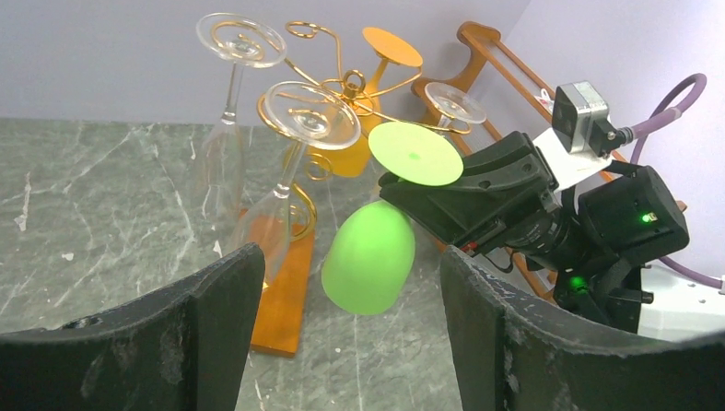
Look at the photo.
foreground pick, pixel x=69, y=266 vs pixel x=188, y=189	pixel x=69, y=266
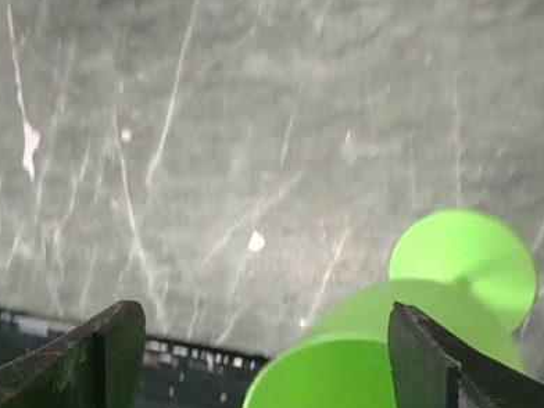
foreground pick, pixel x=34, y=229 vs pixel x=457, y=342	pixel x=457, y=342
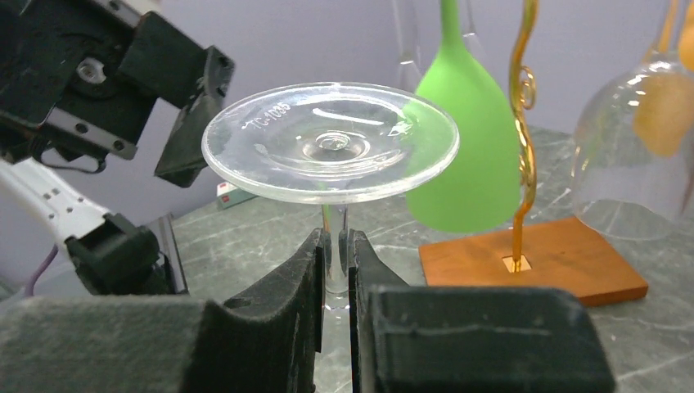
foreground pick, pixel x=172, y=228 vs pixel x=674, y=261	pixel x=674, y=261
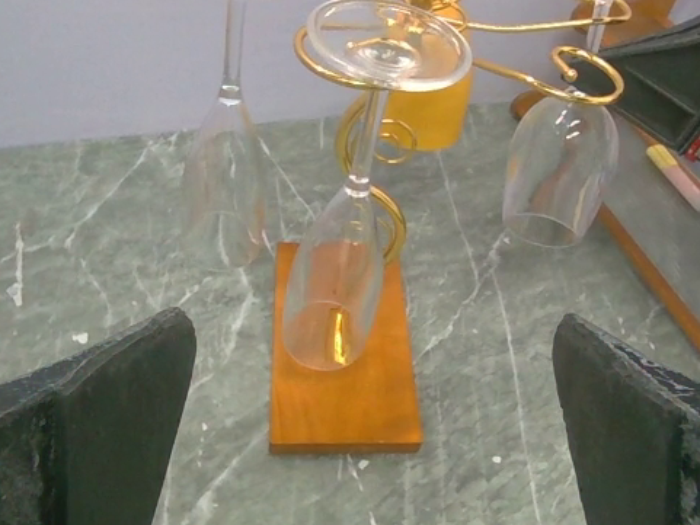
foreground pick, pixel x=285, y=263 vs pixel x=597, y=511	pixel x=597, y=511
